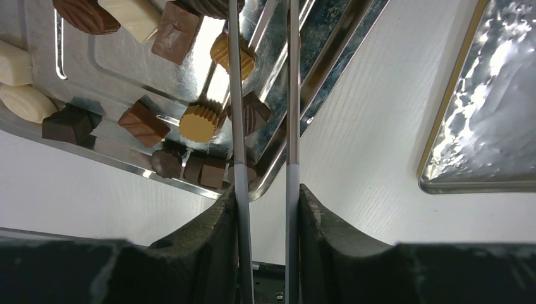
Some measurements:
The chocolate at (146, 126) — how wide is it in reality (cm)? about 2cm
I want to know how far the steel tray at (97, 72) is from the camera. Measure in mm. about 209mm
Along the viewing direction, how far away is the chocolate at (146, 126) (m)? about 0.22m
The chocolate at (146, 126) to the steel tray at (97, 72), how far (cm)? about 5cm
